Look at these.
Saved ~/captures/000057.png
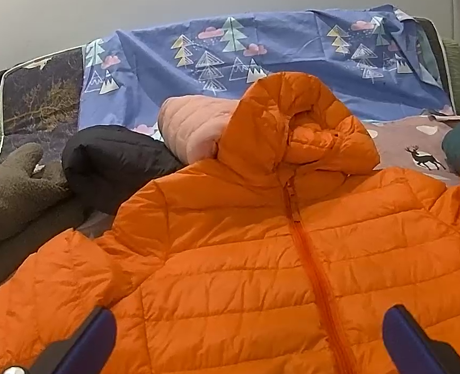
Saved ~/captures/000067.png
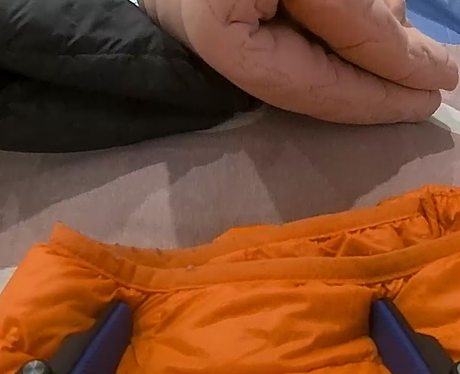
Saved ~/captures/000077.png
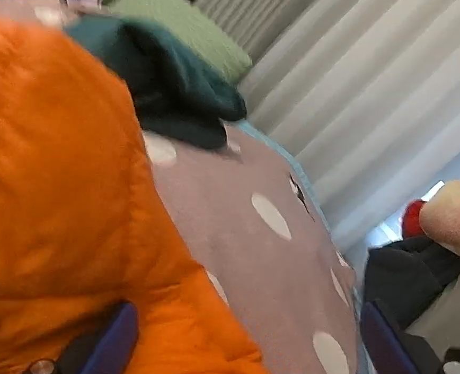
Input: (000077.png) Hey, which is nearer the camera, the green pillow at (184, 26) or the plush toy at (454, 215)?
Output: The plush toy.
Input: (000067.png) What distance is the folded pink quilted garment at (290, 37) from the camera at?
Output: ~16.1 centimeters.
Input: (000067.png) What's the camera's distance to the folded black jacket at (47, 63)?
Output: ~14.7 centimeters.
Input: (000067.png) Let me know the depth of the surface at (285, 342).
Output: ~9.1 centimeters.
